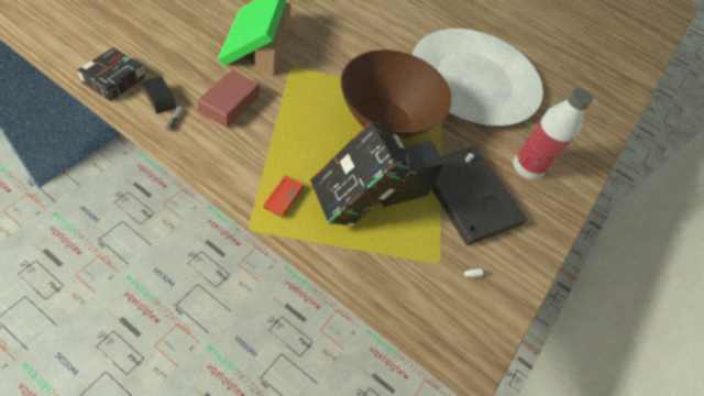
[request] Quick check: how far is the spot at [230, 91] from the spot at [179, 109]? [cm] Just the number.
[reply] 8.1
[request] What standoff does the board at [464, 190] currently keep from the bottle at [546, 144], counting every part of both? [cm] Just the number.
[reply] 5.5
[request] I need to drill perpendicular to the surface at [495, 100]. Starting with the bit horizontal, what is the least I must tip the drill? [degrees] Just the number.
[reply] 89
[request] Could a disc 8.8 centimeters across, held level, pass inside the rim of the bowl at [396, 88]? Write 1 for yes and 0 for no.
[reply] 1
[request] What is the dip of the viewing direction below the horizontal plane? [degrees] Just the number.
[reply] 55
